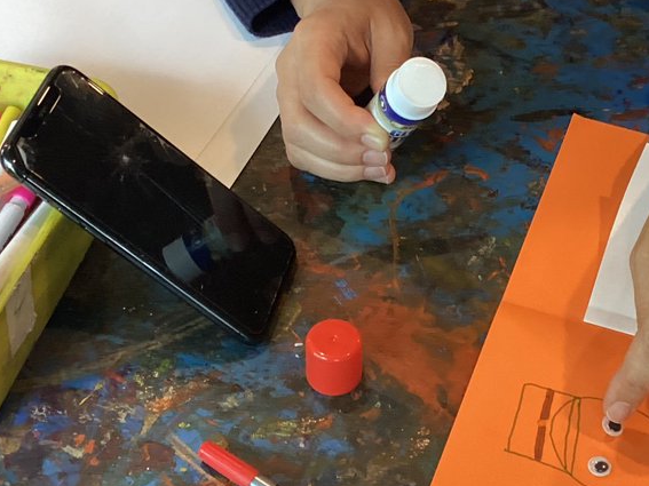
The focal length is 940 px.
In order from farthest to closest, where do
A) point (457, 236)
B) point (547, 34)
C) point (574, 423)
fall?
point (547, 34)
point (457, 236)
point (574, 423)

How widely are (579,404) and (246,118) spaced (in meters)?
0.32

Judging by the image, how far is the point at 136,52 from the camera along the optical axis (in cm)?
75

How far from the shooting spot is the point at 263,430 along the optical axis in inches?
21.6

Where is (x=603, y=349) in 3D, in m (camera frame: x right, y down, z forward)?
(0.18, 0.07, 0.58)

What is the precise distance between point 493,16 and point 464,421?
1.21 ft

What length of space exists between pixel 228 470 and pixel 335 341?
0.32ft

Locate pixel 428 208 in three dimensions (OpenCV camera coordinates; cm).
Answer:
(7, -2, 66)

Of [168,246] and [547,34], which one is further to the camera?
[547,34]

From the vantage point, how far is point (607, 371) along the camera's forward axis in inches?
22.3

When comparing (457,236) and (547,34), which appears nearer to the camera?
(457,236)

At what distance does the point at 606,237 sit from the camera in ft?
2.08

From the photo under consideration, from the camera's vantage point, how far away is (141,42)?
0.76 m

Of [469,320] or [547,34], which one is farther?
[547,34]

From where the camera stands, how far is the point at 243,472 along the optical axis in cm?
52

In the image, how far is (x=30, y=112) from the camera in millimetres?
553

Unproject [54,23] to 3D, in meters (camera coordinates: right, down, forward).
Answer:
(-0.21, -0.17, 0.77)

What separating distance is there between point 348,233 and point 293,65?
0.12m

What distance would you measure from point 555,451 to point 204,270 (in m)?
0.23

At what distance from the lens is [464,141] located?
697mm

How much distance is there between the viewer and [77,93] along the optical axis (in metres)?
0.58

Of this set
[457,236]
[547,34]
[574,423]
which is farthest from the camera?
[547,34]

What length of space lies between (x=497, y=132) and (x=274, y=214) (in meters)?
0.18
